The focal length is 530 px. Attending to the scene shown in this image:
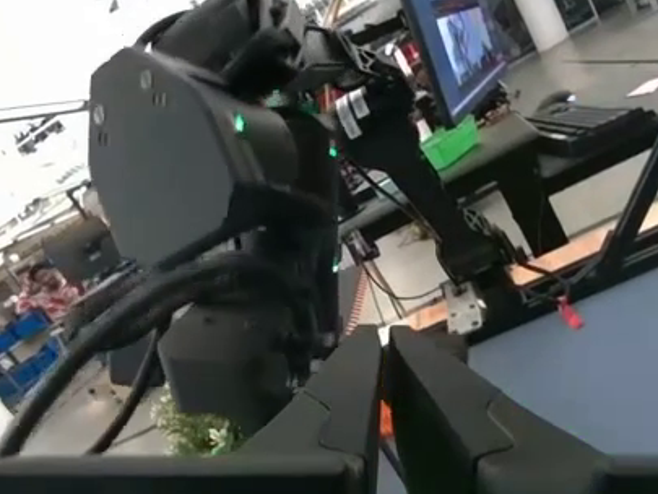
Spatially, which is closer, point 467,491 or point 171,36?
point 467,491

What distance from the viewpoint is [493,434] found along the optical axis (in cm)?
6.1

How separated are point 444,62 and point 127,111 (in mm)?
879

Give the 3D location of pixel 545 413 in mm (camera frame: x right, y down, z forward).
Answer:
(219, 169, 527)

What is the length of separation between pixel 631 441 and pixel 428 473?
461 millimetres

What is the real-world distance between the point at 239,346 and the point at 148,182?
0.228 ft

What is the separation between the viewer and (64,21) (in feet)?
11.513

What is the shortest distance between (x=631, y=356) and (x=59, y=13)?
397.5 centimetres

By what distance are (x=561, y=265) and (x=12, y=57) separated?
3854 mm

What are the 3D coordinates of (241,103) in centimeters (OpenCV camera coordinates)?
(-3.4, -5.6, 20.5)

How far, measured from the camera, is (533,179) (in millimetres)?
1008

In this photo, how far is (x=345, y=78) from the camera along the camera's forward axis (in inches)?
16.64

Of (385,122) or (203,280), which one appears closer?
(203,280)

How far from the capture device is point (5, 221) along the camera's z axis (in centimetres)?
454.4

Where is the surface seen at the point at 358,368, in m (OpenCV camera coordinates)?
(0.005, 0.019, 0.082)

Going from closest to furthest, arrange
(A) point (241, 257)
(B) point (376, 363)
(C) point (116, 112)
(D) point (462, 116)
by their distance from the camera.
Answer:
(B) point (376, 363), (C) point (116, 112), (A) point (241, 257), (D) point (462, 116)

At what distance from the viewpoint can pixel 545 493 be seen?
1.69 inches

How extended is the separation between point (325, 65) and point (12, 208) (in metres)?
5.004

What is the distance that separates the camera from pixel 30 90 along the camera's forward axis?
359.1 cm

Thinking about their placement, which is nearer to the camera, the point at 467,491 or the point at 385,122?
the point at 467,491

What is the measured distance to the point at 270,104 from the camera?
9.83 inches

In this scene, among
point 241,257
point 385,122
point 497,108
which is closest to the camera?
point 241,257

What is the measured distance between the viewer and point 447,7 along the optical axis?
3.447 feet
